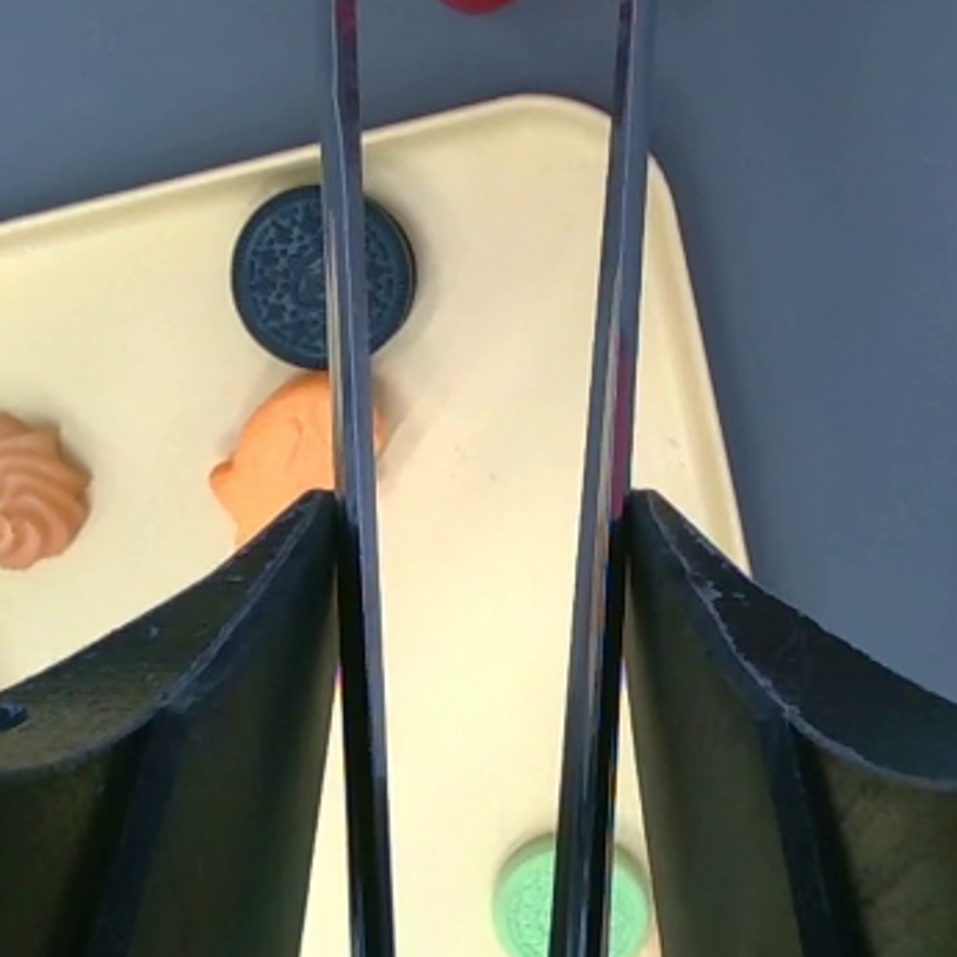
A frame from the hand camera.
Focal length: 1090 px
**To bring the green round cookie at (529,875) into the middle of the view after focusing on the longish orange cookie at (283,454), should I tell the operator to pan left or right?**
right

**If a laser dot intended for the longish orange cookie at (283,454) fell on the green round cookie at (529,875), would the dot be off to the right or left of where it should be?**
right

